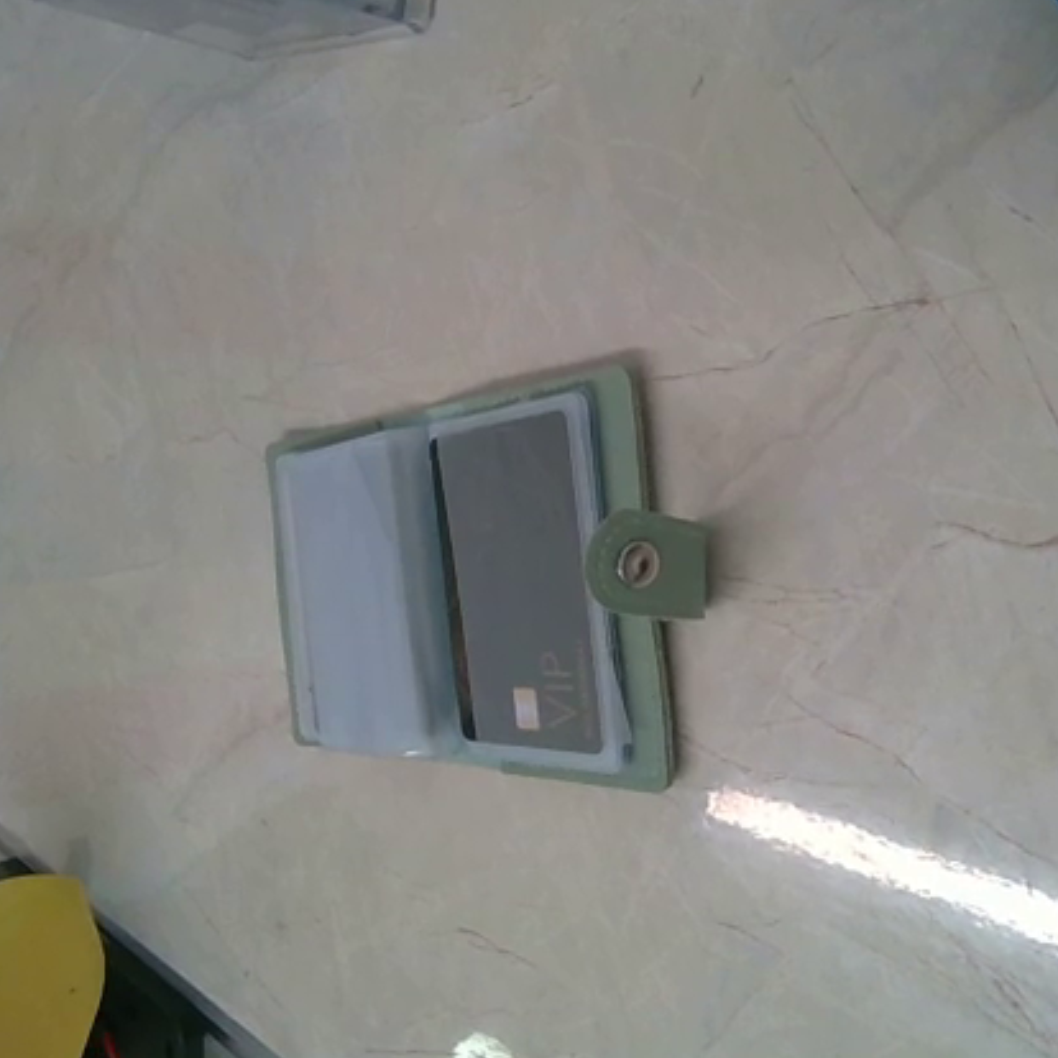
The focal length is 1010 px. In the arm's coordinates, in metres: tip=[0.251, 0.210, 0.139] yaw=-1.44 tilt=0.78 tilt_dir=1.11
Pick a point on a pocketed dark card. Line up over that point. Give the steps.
Pocketed dark card: at (507, 509)
Going straight down, the gripper lands at: (1023, 694)
Gap right in the picture: about -0.125 m
Gap up in the picture: about 0.036 m
Picture right, in the arm's axes = (cos(yaw), sin(yaw)) = (cos(-1.44), sin(-1.44)) = (0.130, -0.991)
Picture up, in the arm's axes = (-sin(yaw), cos(yaw)) = (0.991, 0.130)
Move = gap right * picture right + gap up * picture up = -0.125 * (0.130, -0.991) + 0.036 * (0.991, 0.130) = (0.019, 0.129) m
Target = tip + move = (0.251, 0.210) + (0.019, 0.129) = (0.270, 0.339) m
Length of the move = sqrt(0.019^2 + 0.129^2) = 0.130 m
Lined up to begin with (within 0.02 m)? 0.130 >= 0.02, so no
